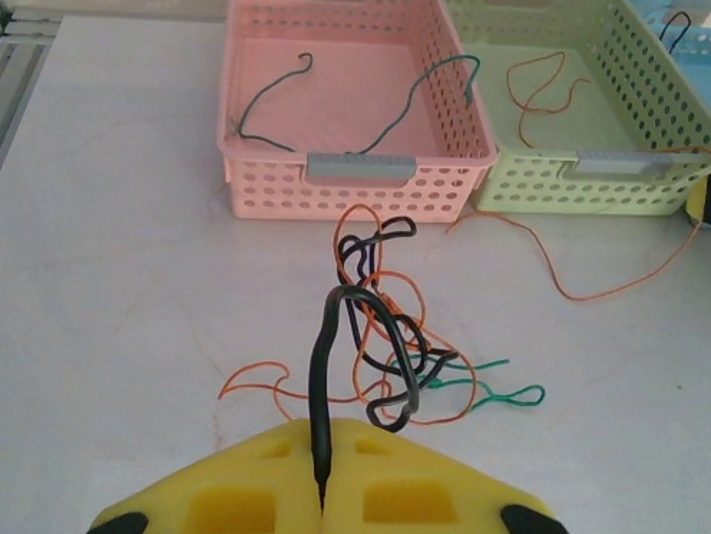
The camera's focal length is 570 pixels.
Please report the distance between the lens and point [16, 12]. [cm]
It's 61.9 centimeters away.

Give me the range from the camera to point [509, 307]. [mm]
Around 449 millimeters.

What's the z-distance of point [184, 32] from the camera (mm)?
I'd estimate 610 millimeters.

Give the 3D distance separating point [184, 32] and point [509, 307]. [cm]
roughly 45.9 centimeters

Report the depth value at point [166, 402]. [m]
Approximately 0.362 meters.

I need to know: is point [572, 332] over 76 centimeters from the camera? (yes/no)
No

